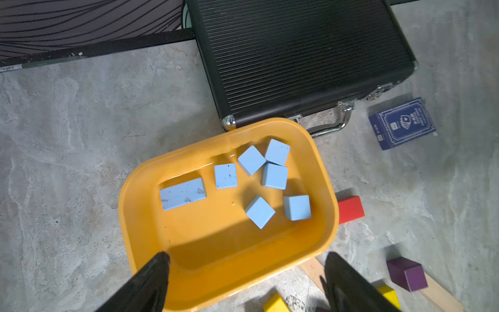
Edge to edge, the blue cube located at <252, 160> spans 3 cm.
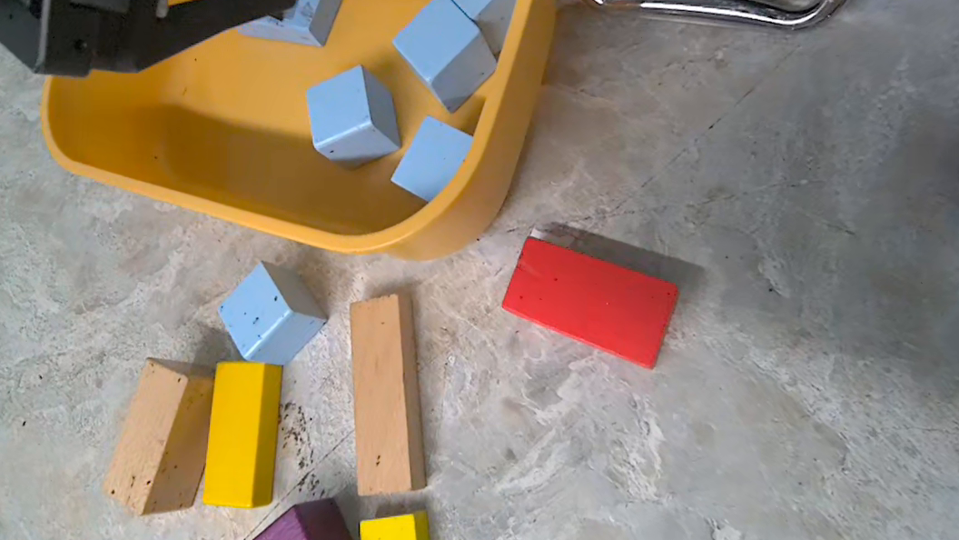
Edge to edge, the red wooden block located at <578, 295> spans 3 cm.
